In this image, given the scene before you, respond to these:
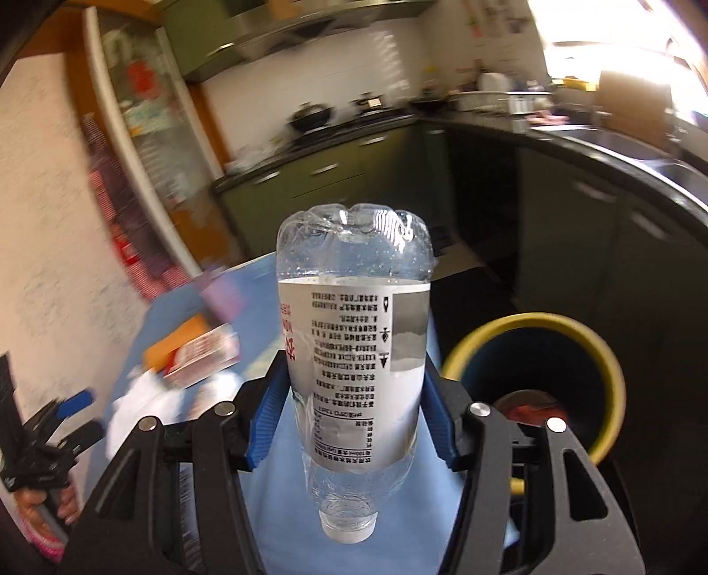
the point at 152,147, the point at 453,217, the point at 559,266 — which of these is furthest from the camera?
the point at 453,217

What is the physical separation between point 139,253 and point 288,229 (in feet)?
4.272

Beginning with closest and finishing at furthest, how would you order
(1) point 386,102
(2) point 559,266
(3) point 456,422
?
(3) point 456,422 → (2) point 559,266 → (1) point 386,102

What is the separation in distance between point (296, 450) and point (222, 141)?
2080 mm

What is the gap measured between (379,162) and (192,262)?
44.02 inches

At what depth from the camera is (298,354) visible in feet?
0.295

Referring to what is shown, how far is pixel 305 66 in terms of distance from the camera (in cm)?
141.1

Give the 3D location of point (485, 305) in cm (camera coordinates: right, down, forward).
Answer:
(59.6, 6.8, 111.0)

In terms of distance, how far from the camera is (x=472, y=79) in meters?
1.112

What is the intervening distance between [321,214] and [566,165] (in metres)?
0.692

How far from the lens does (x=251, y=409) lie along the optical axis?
0.077m

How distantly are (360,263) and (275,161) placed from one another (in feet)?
5.051

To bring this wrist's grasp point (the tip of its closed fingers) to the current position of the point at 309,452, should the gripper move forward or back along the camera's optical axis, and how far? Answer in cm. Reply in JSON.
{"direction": "back", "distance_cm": 3.7}

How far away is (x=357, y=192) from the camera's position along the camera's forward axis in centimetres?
153.4

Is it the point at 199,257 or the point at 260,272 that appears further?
the point at 199,257

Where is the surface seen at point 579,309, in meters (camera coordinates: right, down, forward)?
(0.647, 0.053, 0.572)

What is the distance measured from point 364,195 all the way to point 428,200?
1.340ft

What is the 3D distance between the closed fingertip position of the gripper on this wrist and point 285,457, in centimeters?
16.9

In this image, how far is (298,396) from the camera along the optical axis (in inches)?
3.68

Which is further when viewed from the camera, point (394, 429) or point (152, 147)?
point (152, 147)

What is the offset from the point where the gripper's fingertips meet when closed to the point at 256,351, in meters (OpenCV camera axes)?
(-0.131, 0.047, 0.222)

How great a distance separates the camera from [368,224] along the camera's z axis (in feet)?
0.303

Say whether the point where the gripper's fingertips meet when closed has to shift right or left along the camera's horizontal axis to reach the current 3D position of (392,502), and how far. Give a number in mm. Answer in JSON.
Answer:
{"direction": "right", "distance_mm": 32}

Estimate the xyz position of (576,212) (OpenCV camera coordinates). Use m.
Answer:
(0.556, -0.192, 0.481)

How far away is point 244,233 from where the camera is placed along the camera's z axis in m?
1.614

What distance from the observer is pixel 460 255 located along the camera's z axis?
1.443 metres
